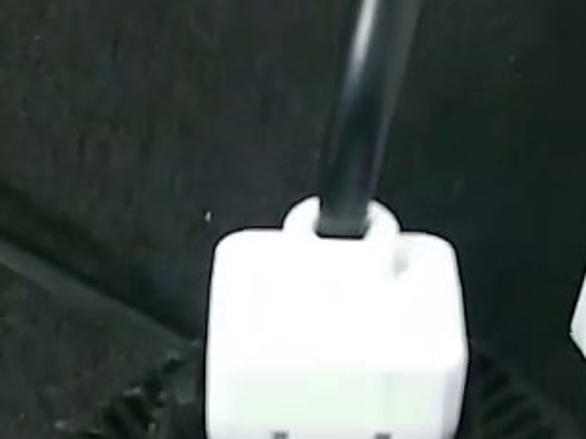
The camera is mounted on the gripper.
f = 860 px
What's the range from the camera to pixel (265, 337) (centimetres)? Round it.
Roughly 10 centimetres.
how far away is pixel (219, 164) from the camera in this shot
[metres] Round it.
I'd estimate 0.14 metres.
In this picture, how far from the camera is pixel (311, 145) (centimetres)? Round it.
I'd estimate 14 centimetres.
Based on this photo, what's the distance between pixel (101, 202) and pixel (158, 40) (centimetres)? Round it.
Estimated: 3 centimetres.
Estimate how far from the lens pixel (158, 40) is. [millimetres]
It's roughly 138 millimetres from the lens.
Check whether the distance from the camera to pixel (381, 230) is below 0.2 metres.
Yes.
